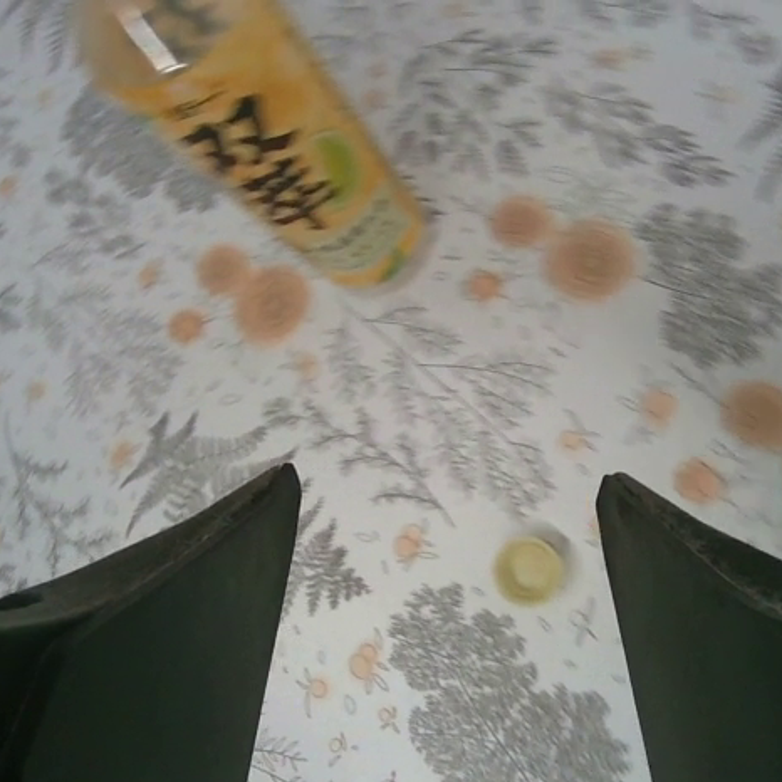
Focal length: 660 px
Query: Where would the bottle at (250, 135) land, bottom or top, once the image is given a quarter-turn clockwise?
Result: top
Query: Tap the small yellow cap at (531, 566) on its left side, camera view. Does the small yellow cap at (531, 566) end up closer or farther, relative to the bottle at (250, 135)?
Result: farther
Query: If one sentence says the small yellow cap at (531, 566) is not left of centre and another says the small yellow cap at (531, 566) is not right of centre, which sentence is correct, the first or the second?
Result: the first
